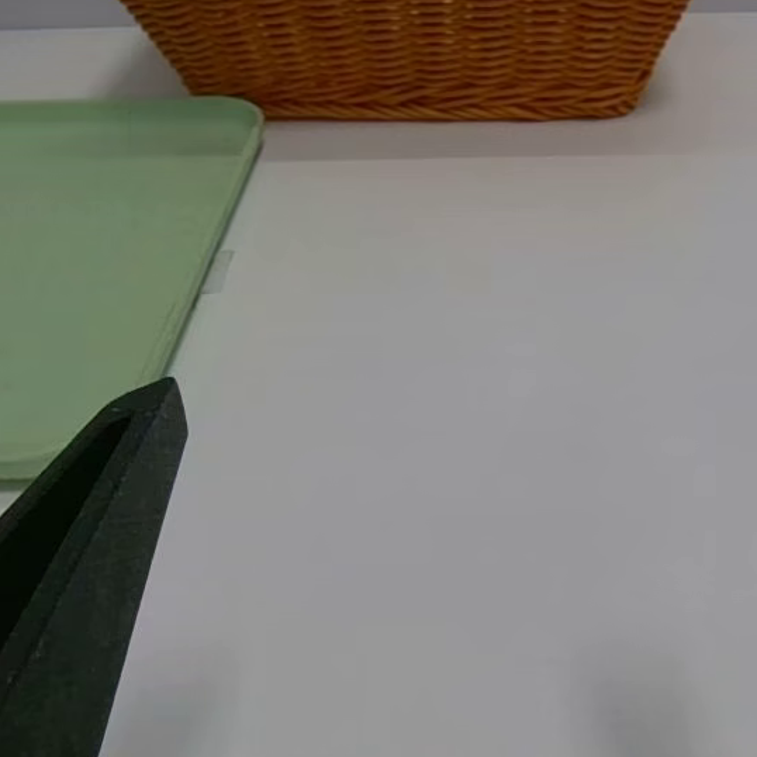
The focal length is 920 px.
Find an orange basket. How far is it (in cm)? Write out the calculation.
Pixel: (362, 27)
Edge pixels: (142, 26), (673, 26)
Apparent size = 673 − 142 = 531 px
True size ≈ 24.3 cm
Depth = focal length × true size ÷ apparent size = 920 × 24.3 ÷ 531 = 42.1 cm
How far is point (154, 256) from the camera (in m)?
0.367
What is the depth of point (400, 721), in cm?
20.9
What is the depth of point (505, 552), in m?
0.247
